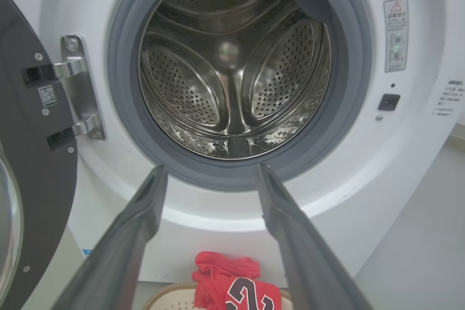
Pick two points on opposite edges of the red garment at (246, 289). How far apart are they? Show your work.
Physical size ≈ 15.3 cm
Endpoints: (196, 289), (279, 289)
Apparent size = 279 − 196 = 83 px
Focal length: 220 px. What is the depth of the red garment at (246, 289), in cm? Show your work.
Depth = focal length × physical size / apparent size = 220 × 15.3 / 83 = 40.6 cm
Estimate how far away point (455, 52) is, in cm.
24.1
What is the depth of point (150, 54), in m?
0.64
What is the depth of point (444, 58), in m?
0.24
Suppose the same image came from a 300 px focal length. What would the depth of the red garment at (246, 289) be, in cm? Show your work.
Depth = focal length × physical size / apparent size = 300 × 15.3 / 83 = 55.3 cm
